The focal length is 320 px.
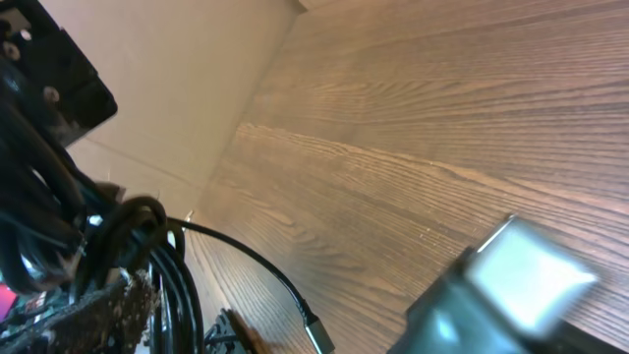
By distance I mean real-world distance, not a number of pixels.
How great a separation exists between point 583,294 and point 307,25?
85.4 centimetres

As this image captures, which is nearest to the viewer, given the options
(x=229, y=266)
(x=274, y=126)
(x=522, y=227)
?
(x=522, y=227)

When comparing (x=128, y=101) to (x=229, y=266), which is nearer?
(x=229, y=266)

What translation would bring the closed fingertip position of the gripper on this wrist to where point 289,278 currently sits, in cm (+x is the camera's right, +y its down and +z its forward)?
(-3.6, 13.2, 42.2)

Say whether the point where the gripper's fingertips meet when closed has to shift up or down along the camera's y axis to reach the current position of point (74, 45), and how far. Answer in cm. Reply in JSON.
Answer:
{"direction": "up", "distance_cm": 10.4}

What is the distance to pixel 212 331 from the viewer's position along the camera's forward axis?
559 mm

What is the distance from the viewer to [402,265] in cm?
38.4

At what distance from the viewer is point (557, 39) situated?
0.36 metres

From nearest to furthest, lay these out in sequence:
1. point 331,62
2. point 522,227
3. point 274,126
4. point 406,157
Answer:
1. point 522,227
2. point 406,157
3. point 331,62
4. point 274,126

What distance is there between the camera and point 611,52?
0.32m

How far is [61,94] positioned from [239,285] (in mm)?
516

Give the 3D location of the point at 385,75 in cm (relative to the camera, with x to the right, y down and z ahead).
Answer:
(12.8, -17.4, 55.2)

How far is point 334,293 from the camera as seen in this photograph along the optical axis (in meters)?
0.44

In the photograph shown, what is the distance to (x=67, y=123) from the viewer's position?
6.26 inches

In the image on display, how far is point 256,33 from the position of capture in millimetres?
944

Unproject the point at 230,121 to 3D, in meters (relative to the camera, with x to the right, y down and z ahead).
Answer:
(-0.243, -0.162, 0.955)

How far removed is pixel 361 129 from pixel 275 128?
28.7 centimetres

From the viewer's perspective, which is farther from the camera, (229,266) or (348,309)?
(229,266)

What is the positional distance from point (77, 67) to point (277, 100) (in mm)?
669

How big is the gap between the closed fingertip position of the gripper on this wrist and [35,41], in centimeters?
18.0

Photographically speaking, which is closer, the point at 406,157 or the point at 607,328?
the point at 607,328

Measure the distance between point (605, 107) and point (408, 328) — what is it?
11.45 inches

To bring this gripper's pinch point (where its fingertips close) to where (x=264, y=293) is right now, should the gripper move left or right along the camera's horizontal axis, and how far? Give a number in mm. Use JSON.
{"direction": "left", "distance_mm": 80}

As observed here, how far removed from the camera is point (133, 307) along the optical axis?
0.08m

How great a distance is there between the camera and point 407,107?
48.5 cm

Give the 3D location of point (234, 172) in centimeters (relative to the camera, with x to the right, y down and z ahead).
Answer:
(-20.1, -0.8, 83.3)

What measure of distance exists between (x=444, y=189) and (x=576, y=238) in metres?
0.14
